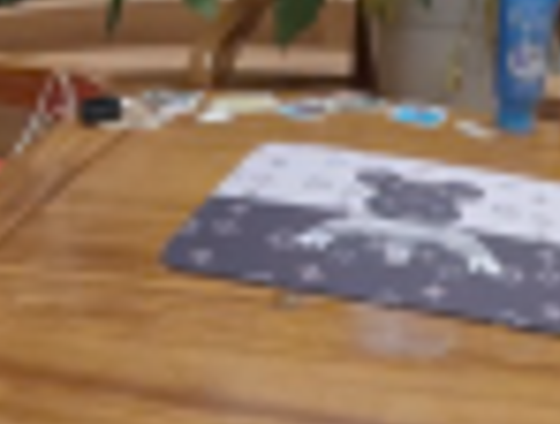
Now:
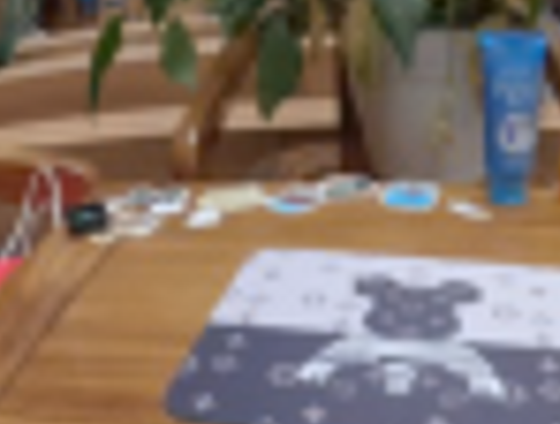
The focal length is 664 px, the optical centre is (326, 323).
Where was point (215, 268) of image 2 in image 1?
[223, 155]
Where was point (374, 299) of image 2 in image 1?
[377, 188]
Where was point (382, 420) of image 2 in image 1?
[379, 283]
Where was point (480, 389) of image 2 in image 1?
[478, 268]
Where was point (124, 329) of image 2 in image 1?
[128, 197]
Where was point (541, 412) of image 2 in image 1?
[537, 292]
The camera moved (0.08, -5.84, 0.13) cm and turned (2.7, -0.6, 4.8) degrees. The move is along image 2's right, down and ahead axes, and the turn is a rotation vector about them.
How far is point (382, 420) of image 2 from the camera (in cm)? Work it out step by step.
Match in image 1: (379, 283)
Lens distortion: small
With the camera's turn undone = (379, 283) rotated by (-2.7, 0.6, -4.8) degrees = (384, 310)
Parallax in y = 310 - 420 = -110 px
Pixels from centre = 310 - 323 = -13 px
Depth = (focal length × move down - pixels from centre × move ahead) / parallax = (664 × (-5.84) - (-13) × 0.13) / (-110) = (-3877.76 - (-1.69)) / (-110) = -3876.07 / (-110) = 35.2 cm
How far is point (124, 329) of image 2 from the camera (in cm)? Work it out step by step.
Match in image 1: (128, 197)
Lens distortion: too large to triangulate
Depth ≈ 43.7 cm
